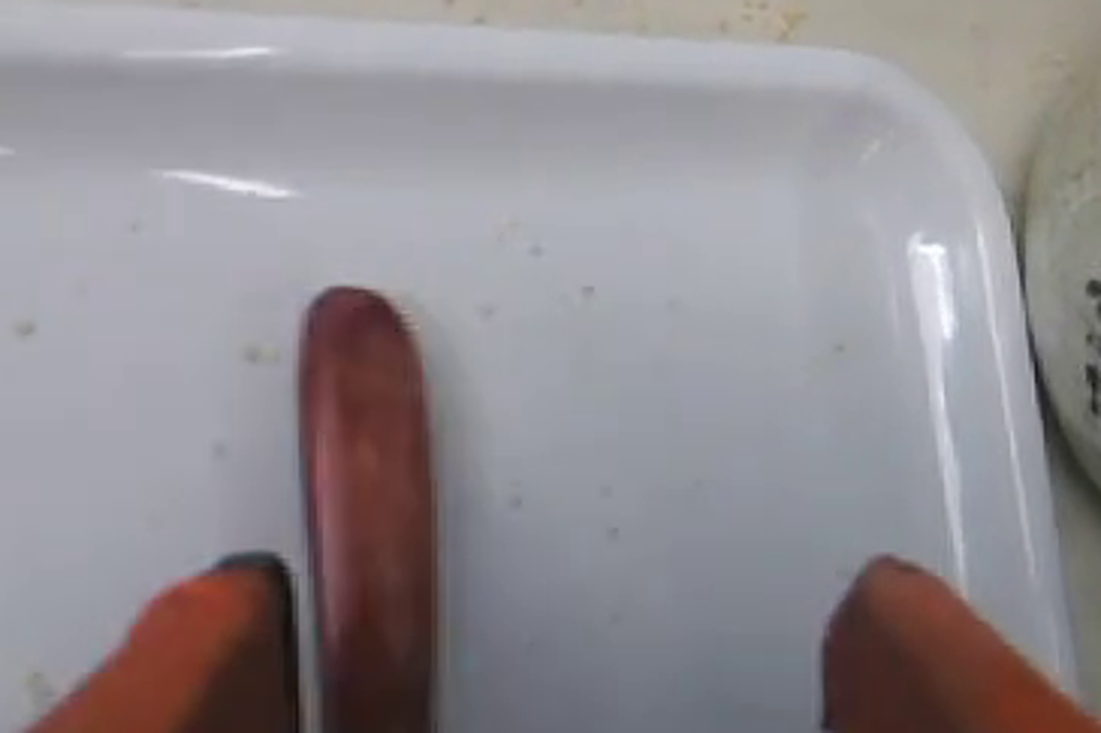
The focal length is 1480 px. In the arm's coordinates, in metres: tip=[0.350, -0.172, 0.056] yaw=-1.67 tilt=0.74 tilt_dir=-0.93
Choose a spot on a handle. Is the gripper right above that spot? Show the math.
Handle: pixel (366, 610)
Spot straight below the gripper: (316, 602)
Offset right in the image ≈ 0.006 m
Offset up in the image ≈ -0.001 m
Image right, in the arm's axes = (cos(yaw), sin(yaw)) = (cos(-1.67), sin(-1.67)) = (-0.099, -0.995)
Image up, in the arm's axes = (-sin(yaw), cos(yaw)) = (0.995, -0.099)
Move = offset right × image right + offset up × image up = 0.006 × (-0.099, -0.995) + (-0.001) × (0.995, -0.099) = (-0.002, -0.006) m
New position = tip + move = (0.350, -0.172) + (-0.002, -0.006) = (0.348, -0.178) m
Length of the move = √((-0.002)² + (-0.006)²) = 0.006 m
Lined up (within 0.02 m)? 0.006 < 0.02, so yes
